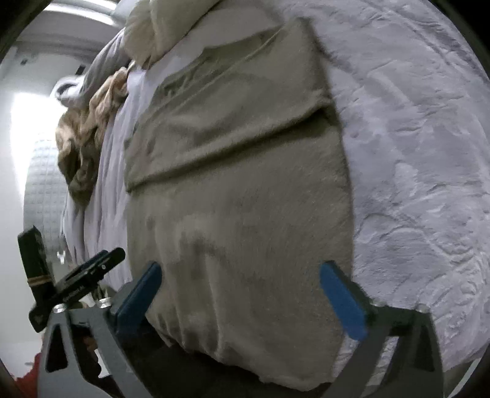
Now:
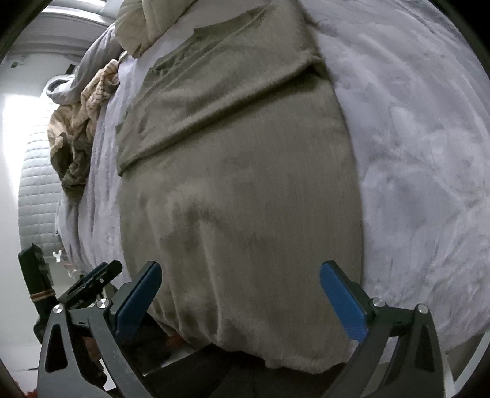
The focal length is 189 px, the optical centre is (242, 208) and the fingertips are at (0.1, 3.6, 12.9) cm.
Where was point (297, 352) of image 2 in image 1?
[288, 372]
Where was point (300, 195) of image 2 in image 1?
[298, 244]
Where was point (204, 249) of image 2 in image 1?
[208, 280]
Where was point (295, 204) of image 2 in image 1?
[293, 252]
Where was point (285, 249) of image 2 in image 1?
[281, 290]
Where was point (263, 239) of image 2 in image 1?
[262, 279]
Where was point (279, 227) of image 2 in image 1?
[277, 271]
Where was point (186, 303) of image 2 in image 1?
[190, 323]
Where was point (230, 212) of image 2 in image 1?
[233, 251]
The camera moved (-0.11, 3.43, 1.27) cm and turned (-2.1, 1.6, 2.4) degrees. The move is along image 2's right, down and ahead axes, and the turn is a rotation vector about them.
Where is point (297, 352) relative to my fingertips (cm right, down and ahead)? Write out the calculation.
In image 1: (288, 372)
Lens distortion: too large to triangulate
Estimated depth ~ 14.1 cm
Right of the camera ~ 5.5 cm
Down from the camera ~ 14.3 cm
From the fingertips = (right, down, depth) - fingertips = (5.5, 14.3, 14.1) - (0.1, 3.6, 12.9) = (5.4, 10.7, 1.2) cm
Would closing now pinch that exact spot? no
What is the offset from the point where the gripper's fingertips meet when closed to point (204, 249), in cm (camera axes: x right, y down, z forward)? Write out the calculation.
In image 1: (208, 280)
Lens distortion: too large to triangulate
Estimated depth ~ 20.2 cm
Right of the camera = (x - centre x) * depth / focal length = (204 - 242) * 20.2 / 189 = -4.1 cm
Down from the camera = (y - centre y) * depth / focal length = (249 - 208) * 20.2 / 189 = 4.4 cm
From the fingertips = (right, down, depth) - fingertips = (-4.1, 4.4, 20.2) - (0.1, 3.6, 12.9) = (-4.2, 0.8, 7.3) cm
Would closing now pinch that exact spot? no
